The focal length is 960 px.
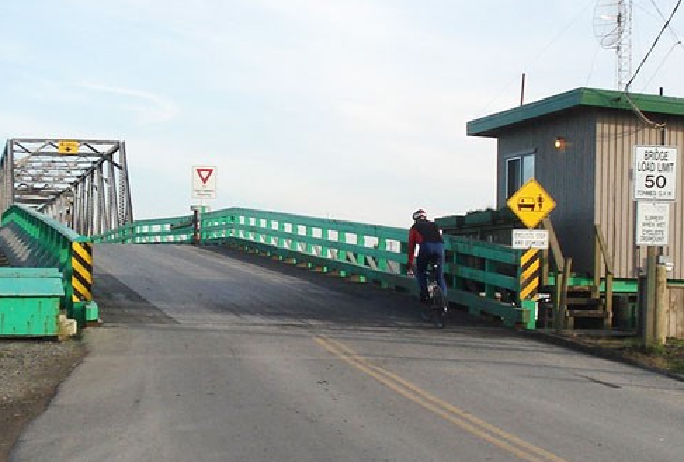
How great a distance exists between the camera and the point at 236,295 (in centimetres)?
1819

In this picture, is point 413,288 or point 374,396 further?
point 413,288

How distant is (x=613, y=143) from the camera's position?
55.8 ft

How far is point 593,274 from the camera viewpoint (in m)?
16.1

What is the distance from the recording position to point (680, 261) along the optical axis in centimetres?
1756

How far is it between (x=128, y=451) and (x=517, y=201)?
29.9ft

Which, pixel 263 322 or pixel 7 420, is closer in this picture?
pixel 7 420

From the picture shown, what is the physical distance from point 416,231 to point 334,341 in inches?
144

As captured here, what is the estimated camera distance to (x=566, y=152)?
17.7 meters

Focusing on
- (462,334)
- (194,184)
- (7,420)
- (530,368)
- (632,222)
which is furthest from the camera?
(194,184)

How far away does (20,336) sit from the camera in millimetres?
12958

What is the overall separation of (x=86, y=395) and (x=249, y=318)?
231 inches

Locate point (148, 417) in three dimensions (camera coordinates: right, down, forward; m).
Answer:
(-1.66, 1.60, 8.26)

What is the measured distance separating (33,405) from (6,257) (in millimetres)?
17363

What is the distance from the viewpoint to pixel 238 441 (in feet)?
24.1

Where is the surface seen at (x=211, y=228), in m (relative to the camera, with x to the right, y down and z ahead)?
(-4.77, -0.10, 35.04)

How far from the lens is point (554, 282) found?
16.0m

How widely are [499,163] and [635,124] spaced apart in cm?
375

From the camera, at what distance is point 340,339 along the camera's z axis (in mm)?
13178

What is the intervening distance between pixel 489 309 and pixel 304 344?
4856 millimetres

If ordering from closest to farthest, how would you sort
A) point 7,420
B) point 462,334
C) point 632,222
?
point 7,420
point 462,334
point 632,222

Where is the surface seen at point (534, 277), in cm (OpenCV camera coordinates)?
(306, 74, 1518)

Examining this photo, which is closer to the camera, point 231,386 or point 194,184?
point 231,386
